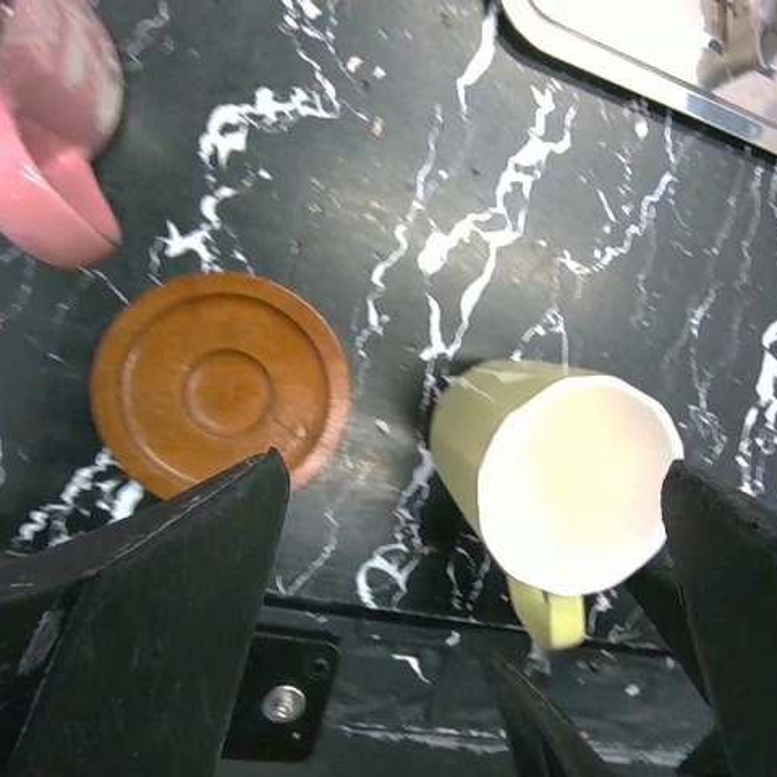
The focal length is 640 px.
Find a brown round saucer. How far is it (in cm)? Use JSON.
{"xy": [219, 371], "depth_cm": 28.5}
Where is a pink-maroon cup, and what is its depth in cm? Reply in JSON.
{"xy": [46, 65], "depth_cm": 18.0}
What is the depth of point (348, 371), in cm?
30.9
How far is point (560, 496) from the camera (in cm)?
23.1
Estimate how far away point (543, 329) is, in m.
0.34
